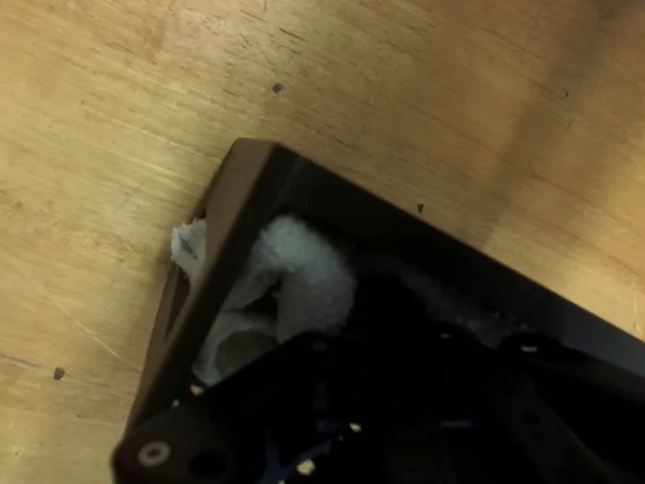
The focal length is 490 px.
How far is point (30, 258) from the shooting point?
0.22 metres

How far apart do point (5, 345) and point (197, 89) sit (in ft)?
0.49

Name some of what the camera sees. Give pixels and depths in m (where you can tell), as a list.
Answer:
- white towel [314, 288]
- basket [438, 251]: 0.115 m

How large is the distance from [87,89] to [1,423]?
0.534 feet

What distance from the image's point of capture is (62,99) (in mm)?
206

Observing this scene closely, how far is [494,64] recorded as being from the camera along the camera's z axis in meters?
0.25

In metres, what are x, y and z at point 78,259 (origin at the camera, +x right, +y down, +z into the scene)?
(-0.112, 0.008, 0.221)

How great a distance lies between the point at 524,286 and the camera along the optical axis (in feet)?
0.40

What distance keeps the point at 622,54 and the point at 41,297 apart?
1.022 feet

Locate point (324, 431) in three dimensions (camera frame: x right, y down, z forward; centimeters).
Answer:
(0.0, 4.5, 11.6)

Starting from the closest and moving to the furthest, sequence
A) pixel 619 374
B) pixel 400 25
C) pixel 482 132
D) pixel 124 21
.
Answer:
1. pixel 619 374
2. pixel 124 21
3. pixel 400 25
4. pixel 482 132

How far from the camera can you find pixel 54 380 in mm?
230

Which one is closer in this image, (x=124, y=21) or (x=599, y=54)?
(x=124, y=21)

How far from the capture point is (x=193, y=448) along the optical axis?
0.267ft

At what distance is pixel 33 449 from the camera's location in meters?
0.23

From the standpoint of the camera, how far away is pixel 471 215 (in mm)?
262

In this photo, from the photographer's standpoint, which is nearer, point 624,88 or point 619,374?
point 619,374

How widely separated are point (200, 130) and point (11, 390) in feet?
0.50
